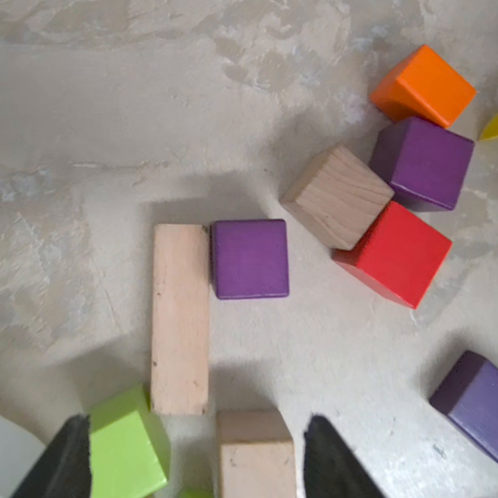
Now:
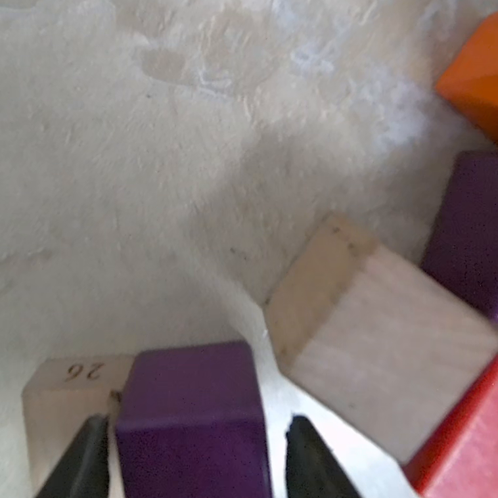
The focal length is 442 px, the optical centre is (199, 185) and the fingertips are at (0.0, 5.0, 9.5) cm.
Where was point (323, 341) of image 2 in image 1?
[314, 184]
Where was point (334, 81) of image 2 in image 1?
[320, 90]
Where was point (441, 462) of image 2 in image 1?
[366, 247]
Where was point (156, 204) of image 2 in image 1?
[227, 142]
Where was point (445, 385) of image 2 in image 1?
[367, 210]
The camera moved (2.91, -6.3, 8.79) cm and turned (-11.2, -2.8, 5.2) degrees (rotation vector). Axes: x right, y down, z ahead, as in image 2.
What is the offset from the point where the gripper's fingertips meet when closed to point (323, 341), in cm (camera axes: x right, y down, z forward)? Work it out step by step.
Same point in image 1: (314, 184)
Lens distortion: small
Corrected for the turn = (314, 184) rotated by (11.2, 2.8, -5.2) degrees = (336, 84)
Disparity in y = 84 − 341 = -257 px
Pixels from centre = 84 − 185 = -101 px
Depth = (focal length × move down − pixels from centre × move ahead) / disparity = (442 × (-6.3) − (-101) × 8.79) / (-257) = (-2784.6 − (-887.79)) / (-257) = -1896.81 / (-257) = 7.4 cm
Right of the camera ≈ 2.1 cm
Down from the camera ≈ 2.4 cm
From the fingertips = (right, down, depth) − fingertips = (2.1, 2.4, 7.4) − (0.0, 5.0, 9.5) = (2.1, -2.6, -2.1) cm
Would the fingertips close on that exact spot? no
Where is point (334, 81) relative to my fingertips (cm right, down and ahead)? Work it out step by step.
Same point in image 1: (320, 90)
Lens distortion: small
Corrected for the turn = (320, 90) rotated by (11.2, 2.8, -5.2) degrees = (339, -21)
Disparity in y = -21 − 81 = -102 px
Pixels from centre = -21 − 185 = -206 px
Depth = (focal length × move down − pixels from centre × move ahead) / disparity = (442 × (-6.3) − (-206) × 8.79) / (-102) = (-2784.6 − (-1810.74)) / (-102) = -973.86 / (-102) = 9.5 cm
Right of the camera = (x − centre x) × depth / focal length = (334 − 199) × 9.5 / 442 = 2.9 cm
Down from the camera = (y − centre y) × depth / focal length = (81 − 185) × 9.5 / 442 = -2.2 cm
From the fingertips = (right, down, depth) − fingertips = (2.9, -2.2, 9.5) − (0.0, 5.0, 9.5) = (2.9, -7.2, 0.0) cm
Would the fingertips close on that exact spot? no
